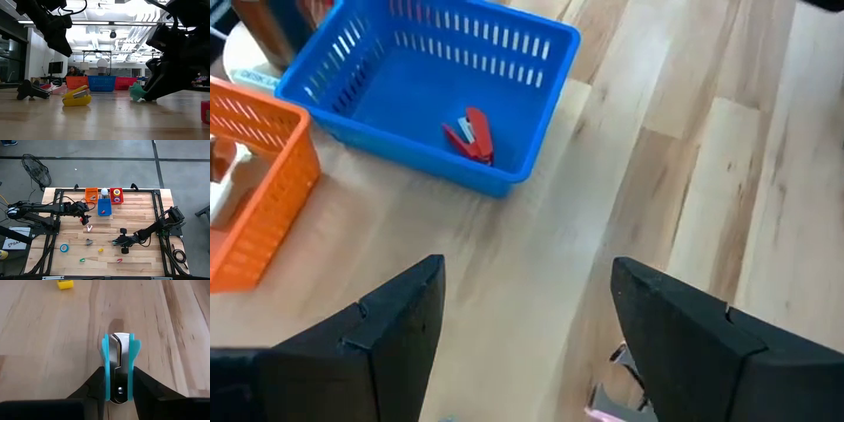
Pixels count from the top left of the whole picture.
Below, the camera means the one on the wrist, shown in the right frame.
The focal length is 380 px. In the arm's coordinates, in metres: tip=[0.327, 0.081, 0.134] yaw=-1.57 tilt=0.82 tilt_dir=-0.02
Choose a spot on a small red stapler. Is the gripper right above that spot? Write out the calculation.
Small red stapler: at (472, 134)
Where the gripper would land: (510, 347)
Error right in the picture: about -0.025 m
Error up in the picture: about 0.134 m
Picture right, in the arm's axes = (cos(yaw), sin(yaw)) = (cos(-1.57), sin(-1.57)) = (0.001, -1.000)
Picture up, in the arm's axes = (-sin(yaw), cos(yaw)) = (1.000, 0.001)
Move = error right * picture right + error up * picture up = -0.025 * (0.001, -1.000) + 0.134 * (1.000, 0.001) = (0.134, 0.025) m
New position = tip + move = (0.327, 0.081) + (0.134, 0.025) = (0.461, 0.106) m
Distance to move = sqrt(0.134^2 + 0.025^2) = 0.136 m
Lined up (within 0.02 m)? 0.136 >= 0.02, so no
